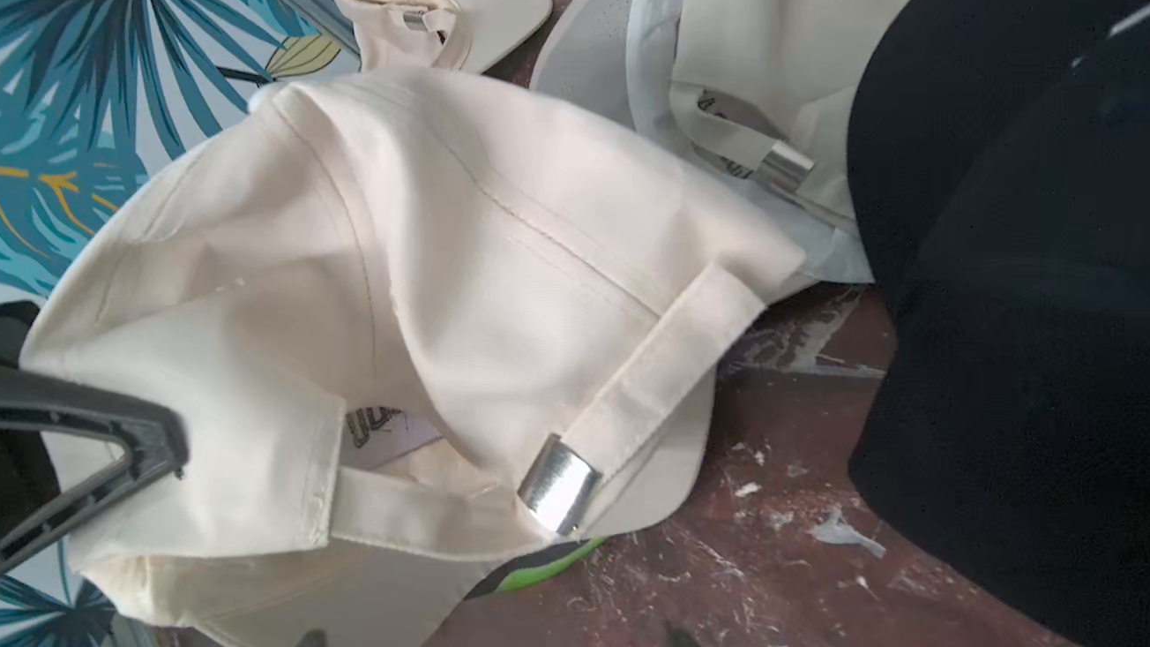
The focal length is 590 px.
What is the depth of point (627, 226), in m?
0.17
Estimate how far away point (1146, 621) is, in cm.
12.3
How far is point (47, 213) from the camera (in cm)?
64.0
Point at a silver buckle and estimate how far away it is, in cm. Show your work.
Position in the image: (559, 481)
Edge pixels: (540, 522), (578, 455)
Size in pixels = sqrt((578 - 540)**2 + (522 - 455)**2) = 77 px
Real size ~ 2.2 cm
Distance = focal length * real size / size in pixels = 590 * 2.2 / 77 = 16.9 cm
